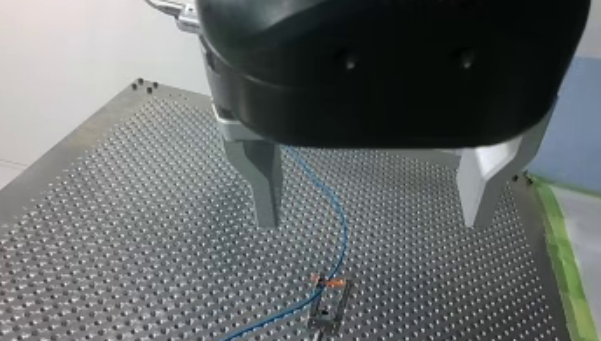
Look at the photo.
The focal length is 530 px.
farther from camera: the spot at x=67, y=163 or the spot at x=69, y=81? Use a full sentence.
Depth comparison of the spot at x=67, y=163 and the spot at x=69, y=81: the farther is the spot at x=69, y=81.
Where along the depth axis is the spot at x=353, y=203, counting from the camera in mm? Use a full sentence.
Looking through the camera, the spot at x=353, y=203 is about 856 millimetres away.
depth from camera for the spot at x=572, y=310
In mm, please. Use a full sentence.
The camera is separated from the spot at x=572, y=310 by 721 millimetres.
